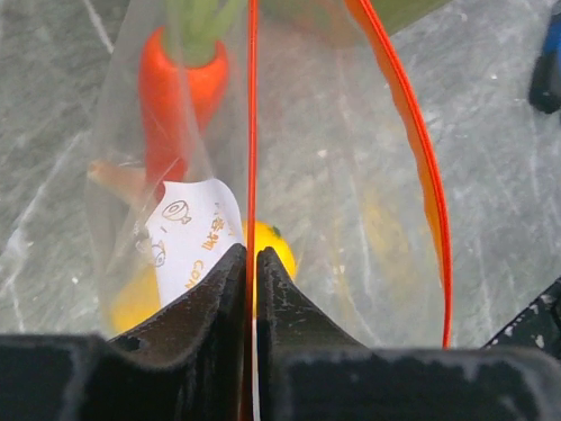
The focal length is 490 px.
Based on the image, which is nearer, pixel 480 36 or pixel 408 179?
pixel 408 179

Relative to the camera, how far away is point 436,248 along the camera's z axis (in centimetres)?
43.1

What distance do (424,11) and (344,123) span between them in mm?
120

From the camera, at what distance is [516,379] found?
33mm

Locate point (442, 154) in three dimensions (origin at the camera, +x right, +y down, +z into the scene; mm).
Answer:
(149, -51, 446)

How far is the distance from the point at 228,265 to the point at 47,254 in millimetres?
229

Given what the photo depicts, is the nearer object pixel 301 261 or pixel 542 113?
pixel 301 261

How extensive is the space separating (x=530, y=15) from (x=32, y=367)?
606 millimetres

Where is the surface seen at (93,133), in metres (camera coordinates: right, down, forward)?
(-0.126, -0.052, 0.323)

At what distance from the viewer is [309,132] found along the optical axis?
392mm

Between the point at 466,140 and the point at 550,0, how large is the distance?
22.4 centimetres

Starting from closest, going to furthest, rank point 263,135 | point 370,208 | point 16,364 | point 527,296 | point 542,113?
point 16,364 < point 263,135 < point 370,208 < point 527,296 < point 542,113

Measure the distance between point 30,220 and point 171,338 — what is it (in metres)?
0.265

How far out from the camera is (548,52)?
1.657 feet

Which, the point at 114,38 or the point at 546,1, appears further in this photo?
the point at 546,1

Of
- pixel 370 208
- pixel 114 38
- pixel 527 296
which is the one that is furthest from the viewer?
pixel 527 296

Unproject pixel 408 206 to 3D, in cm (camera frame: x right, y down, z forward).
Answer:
(11.2, -0.4, 42.5)

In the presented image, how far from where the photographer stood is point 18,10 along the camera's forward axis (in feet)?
1.022

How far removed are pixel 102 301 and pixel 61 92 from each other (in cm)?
14.1

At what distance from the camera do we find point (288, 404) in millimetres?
32

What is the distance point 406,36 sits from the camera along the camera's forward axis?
1.460ft

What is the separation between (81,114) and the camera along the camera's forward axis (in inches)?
12.68

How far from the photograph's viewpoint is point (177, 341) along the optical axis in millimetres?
77
